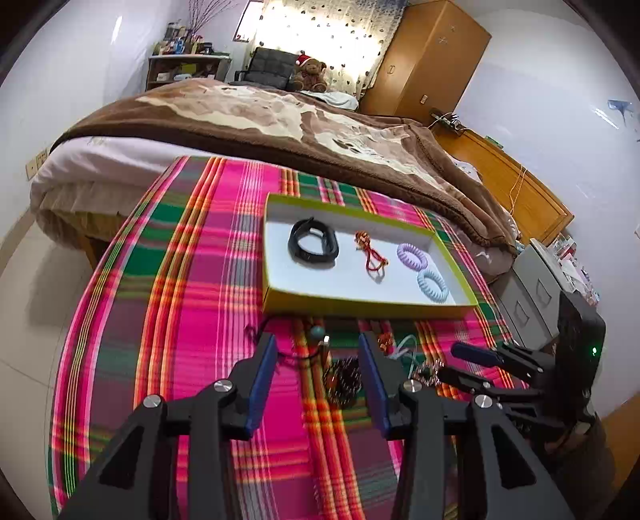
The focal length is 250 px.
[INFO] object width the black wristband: 0.06 m.
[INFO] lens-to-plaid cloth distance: 0.19 m.
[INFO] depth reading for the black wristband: 0.28 m.
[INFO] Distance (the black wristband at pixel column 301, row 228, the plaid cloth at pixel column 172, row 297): 0.16 m.
